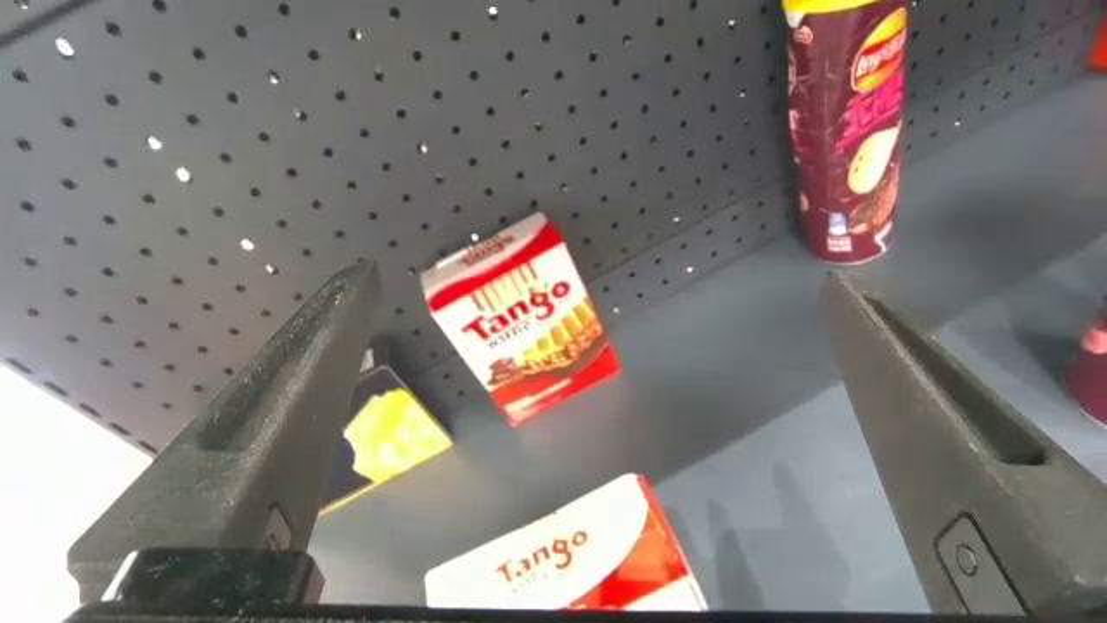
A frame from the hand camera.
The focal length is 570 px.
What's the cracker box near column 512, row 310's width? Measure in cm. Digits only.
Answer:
9.6
